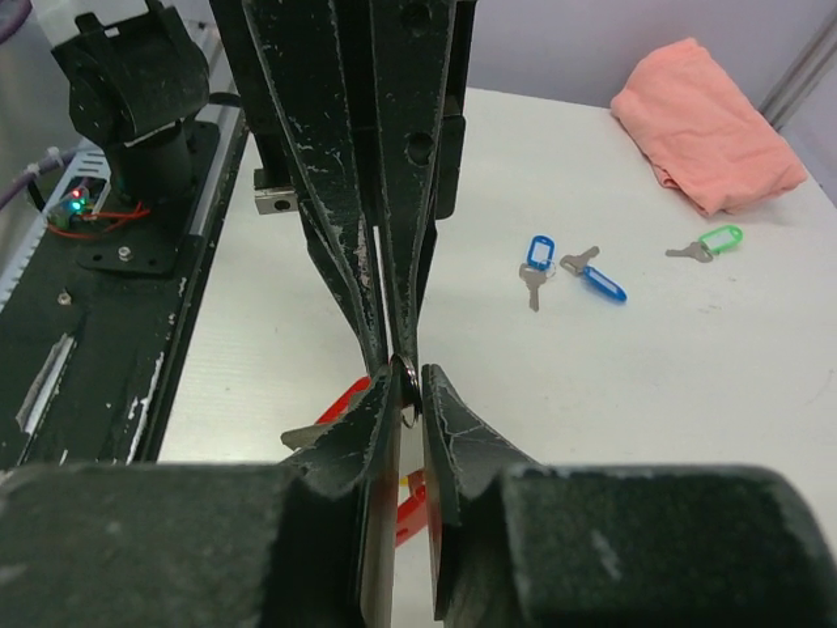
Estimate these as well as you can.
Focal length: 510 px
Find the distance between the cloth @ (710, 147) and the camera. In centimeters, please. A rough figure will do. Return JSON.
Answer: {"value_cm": 57}
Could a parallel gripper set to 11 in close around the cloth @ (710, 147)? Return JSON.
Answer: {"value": true}
